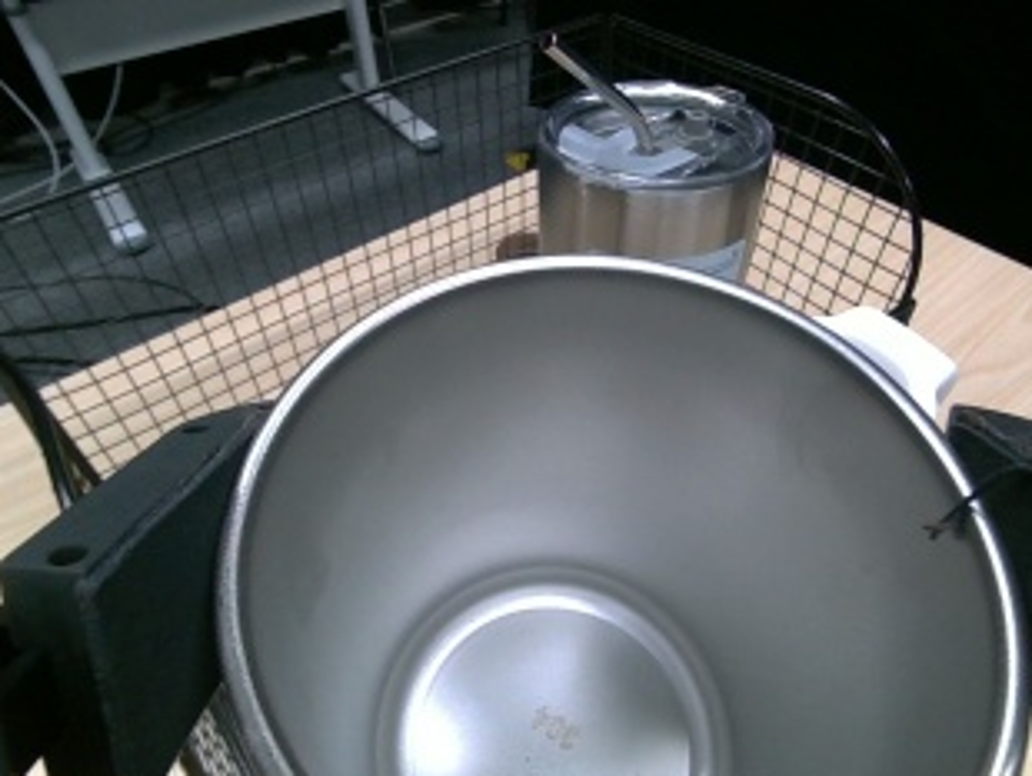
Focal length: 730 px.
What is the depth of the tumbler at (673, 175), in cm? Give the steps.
Actual span ≈ 8.0 cm
Endpoints: (539, 155), (763, 189)
Span in pixels = sqrt((763 - 539)^2 + (189 - 155)^2) = 227 px
Distance = focal length * actual span / span in pixels = 730 * 8.0 / 227 = 25.7 cm
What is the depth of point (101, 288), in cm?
142.4
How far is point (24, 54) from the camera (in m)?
1.570
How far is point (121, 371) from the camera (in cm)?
42.2
